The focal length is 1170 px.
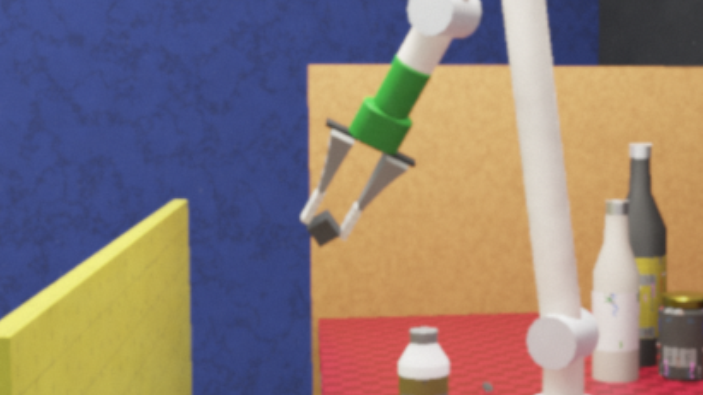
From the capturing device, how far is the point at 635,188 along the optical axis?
1.559m

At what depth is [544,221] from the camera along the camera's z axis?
122.9 cm

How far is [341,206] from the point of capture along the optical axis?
77.64 inches

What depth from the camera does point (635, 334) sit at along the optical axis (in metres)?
1.476

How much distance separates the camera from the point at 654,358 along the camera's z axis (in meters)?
1.553

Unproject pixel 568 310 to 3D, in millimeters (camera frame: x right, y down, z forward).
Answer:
(230, 120, 1227)

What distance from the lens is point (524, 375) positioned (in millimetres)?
1527

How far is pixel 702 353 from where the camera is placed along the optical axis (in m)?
1.453

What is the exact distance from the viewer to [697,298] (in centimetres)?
145.1
